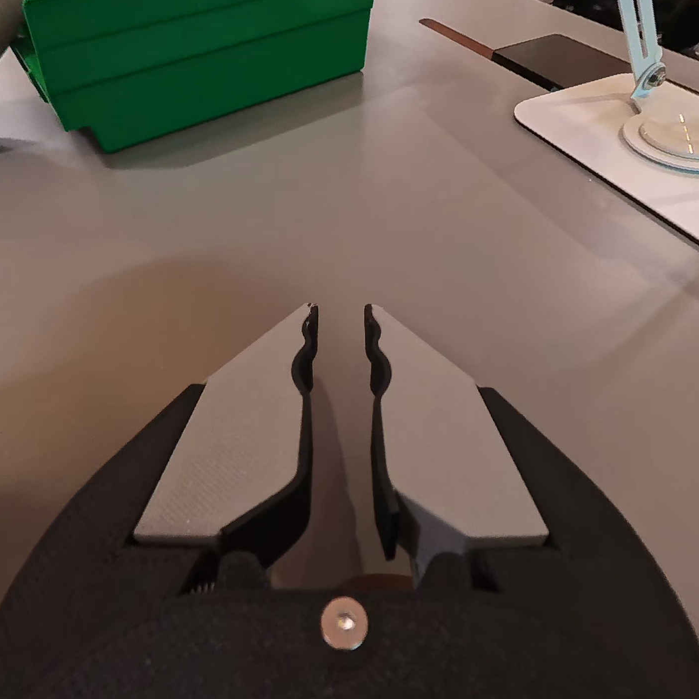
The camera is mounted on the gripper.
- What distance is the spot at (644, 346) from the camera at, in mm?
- 216 mm
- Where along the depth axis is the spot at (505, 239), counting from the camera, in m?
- 0.264 m
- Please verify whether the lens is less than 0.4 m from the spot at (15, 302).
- yes
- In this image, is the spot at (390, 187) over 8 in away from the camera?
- yes
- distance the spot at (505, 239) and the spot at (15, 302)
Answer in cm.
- 30.4 cm
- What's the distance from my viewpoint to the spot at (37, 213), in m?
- 0.281 m
